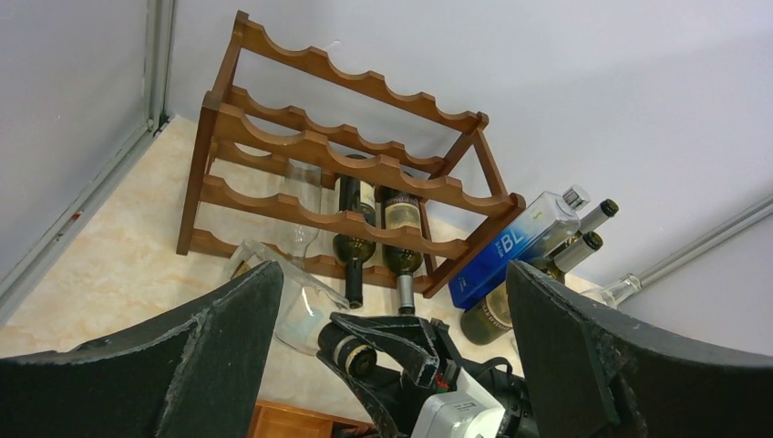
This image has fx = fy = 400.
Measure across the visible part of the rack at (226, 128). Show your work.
True size ≈ 42.7 cm
Edges: (197, 130), (504, 184)
Apparent size = sqrt((504 - 197)^2 + (184 - 130)^2) = 312 px
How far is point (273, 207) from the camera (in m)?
0.518
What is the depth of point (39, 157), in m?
0.471
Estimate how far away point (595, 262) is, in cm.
101.4
